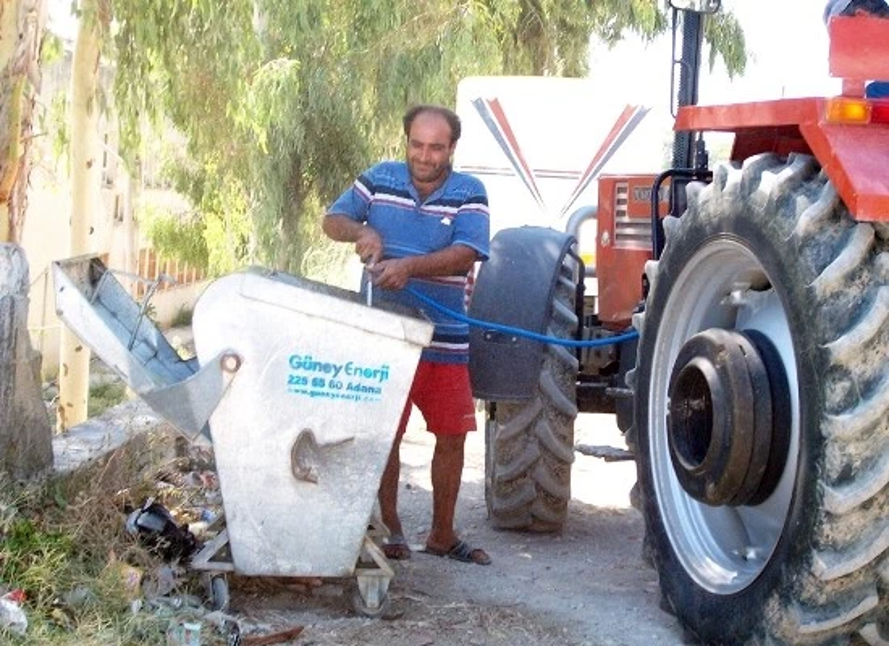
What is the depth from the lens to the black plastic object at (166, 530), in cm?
471.9
